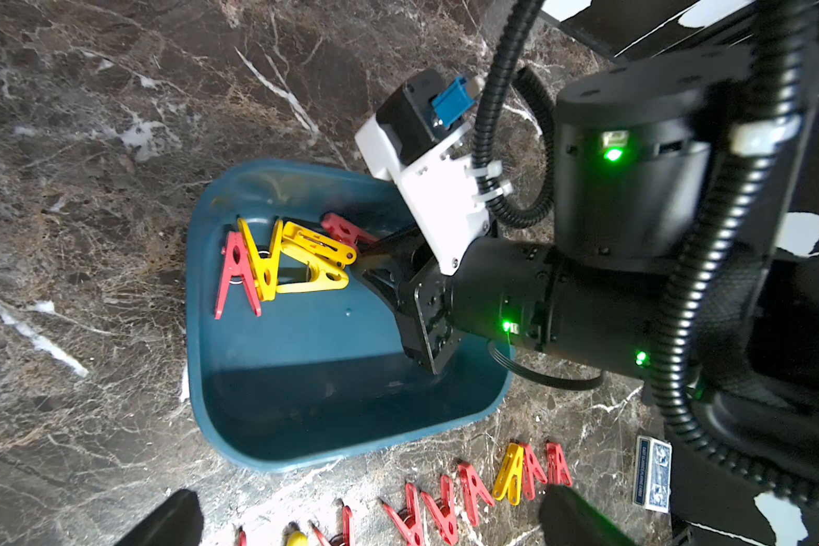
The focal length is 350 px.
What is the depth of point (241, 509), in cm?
24.3
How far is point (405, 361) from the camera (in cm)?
31.3
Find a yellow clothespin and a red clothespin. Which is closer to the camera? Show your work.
Yellow clothespin: at (509, 478), depth: about 36.2 cm
Red clothespin: at (235, 252), depth: about 24.1 cm
Comparison: 24.1 < 36.2
Answer: red clothespin
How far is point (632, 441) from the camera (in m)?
0.513
